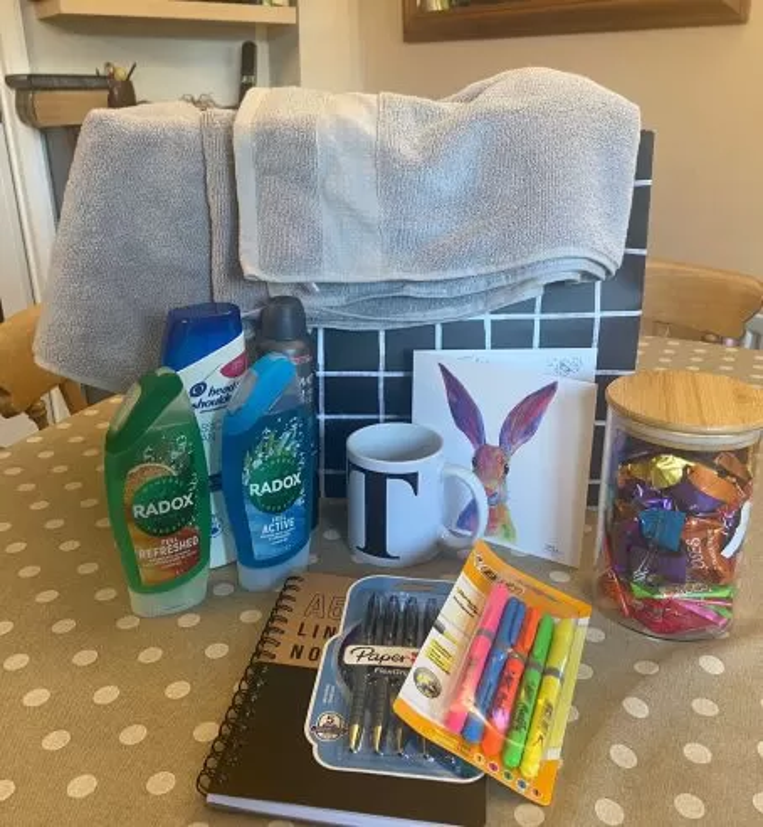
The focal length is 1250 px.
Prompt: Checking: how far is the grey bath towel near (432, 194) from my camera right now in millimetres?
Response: 1081 millimeters

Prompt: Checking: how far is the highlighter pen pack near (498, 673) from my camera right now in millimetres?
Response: 937 millimeters

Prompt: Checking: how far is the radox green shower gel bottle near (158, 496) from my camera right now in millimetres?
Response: 1016 millimeters

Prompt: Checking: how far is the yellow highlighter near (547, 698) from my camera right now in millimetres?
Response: 924 millimeters

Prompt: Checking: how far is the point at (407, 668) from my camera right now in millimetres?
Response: 953 millimeters

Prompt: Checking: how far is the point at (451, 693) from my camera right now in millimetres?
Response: 925 millimeters

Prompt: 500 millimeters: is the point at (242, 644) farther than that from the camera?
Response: Yes

